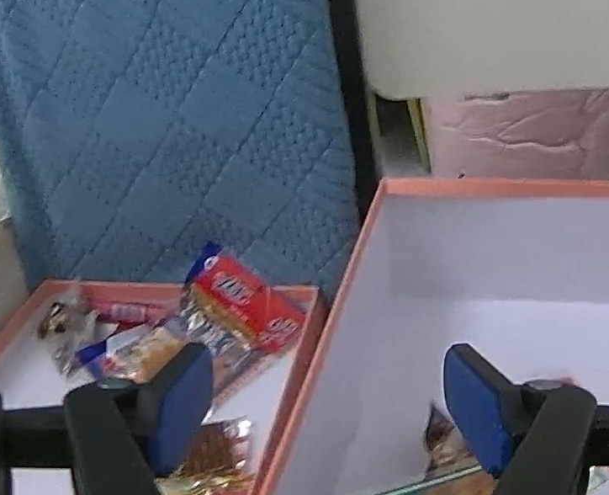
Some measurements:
How far away does the spot at (82, 242) sit from the point where this was shot?
55.1 centimeters.

How far away does the spot at (164, 39) sit from the point where this was shot?
45.7 centimeters.

How far away does the spot at (357, 383) sit from the point where this was shot?
38.9 centimeters.

How far away does the spot at (563, 365) sit from the point where this was shot?
41.0 centimeters.

How far away does the spot at (482, 40) sit from the point where this was shot?
43.3 centimeters.

How far away does the spot at (325, 428) sit from the point where this was shot?
33.1 centimeters.

Depth of the spot at (50, 362) from the viewer?
52.1 centimeters.

